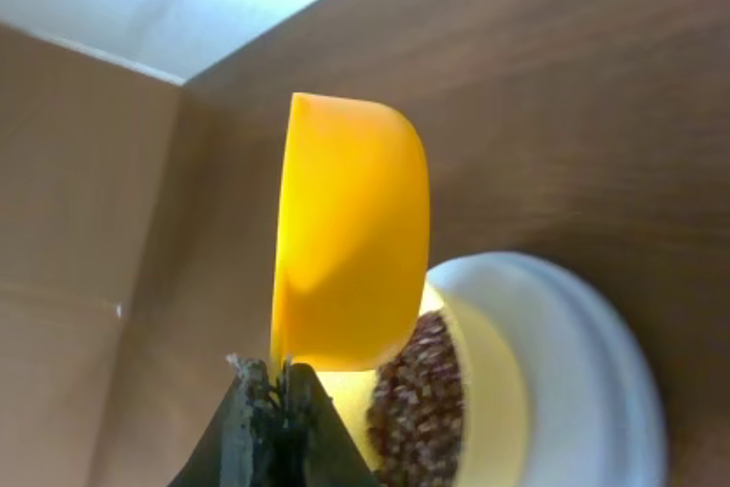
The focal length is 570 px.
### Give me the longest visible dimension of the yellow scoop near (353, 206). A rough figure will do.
6 cm

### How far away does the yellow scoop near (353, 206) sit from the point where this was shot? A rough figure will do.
11 cm

